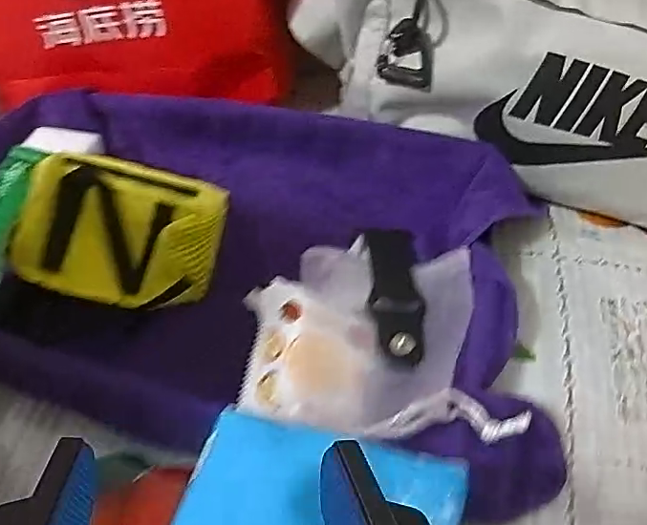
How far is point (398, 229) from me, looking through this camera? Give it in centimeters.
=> Roughly 32.0cm.
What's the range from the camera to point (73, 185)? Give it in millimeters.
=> Point (73, 185) sits about 283mm away.
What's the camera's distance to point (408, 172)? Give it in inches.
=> Somewhere near 13.4in.
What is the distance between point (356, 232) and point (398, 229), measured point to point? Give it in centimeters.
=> About 2.3cm, straight-line.
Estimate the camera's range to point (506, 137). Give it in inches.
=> I'd estimate 12.5in.
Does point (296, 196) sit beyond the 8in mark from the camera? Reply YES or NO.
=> YES
